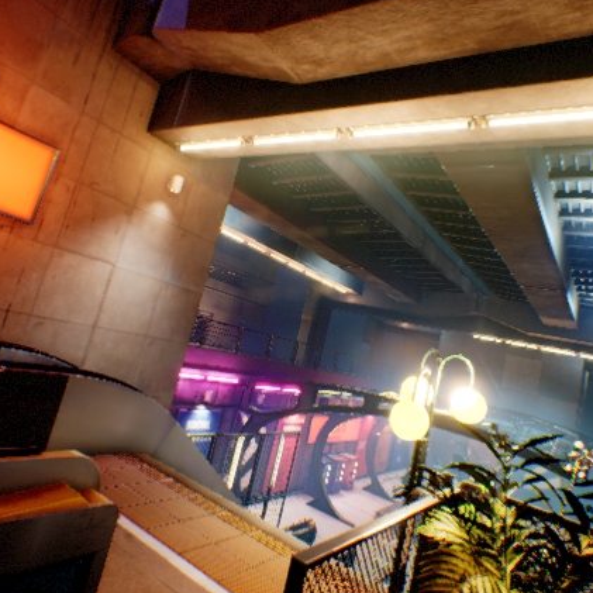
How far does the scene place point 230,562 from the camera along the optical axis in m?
4.30

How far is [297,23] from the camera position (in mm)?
6670

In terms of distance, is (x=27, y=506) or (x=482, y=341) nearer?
(x=27, y=506)

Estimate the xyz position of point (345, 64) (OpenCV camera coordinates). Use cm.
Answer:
(84, -400, 740)

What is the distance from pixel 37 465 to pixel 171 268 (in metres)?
10.3

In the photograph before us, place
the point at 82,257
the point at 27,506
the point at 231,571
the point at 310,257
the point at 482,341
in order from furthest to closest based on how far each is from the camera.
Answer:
the point at 482,341 > the point at 310,257 > the point at 82,257 > the point at 231,571 > the point at 27,506

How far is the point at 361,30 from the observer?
21.4ft

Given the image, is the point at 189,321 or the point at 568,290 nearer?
the point at 189,321

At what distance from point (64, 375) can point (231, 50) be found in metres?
6.42

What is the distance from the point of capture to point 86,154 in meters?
9.76

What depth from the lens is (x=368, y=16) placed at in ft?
20.3

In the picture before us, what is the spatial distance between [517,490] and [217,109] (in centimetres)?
4263

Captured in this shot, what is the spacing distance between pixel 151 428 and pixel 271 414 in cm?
1345

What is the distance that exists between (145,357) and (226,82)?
7.13 m

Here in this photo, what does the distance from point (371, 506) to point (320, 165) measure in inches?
818

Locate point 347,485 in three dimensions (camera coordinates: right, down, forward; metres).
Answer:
(3.26, 12.02, 30.33)

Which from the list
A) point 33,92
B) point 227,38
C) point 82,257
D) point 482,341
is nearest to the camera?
point 227,38

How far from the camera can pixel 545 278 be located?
68.4 feet

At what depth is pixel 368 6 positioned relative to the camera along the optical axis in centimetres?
601

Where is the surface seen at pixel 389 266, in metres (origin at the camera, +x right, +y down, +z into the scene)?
(6.61, -2.25, 32.11)

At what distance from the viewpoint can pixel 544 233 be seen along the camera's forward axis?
15309mm

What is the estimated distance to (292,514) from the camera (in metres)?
23.7

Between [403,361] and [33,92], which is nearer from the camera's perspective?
[33,92]
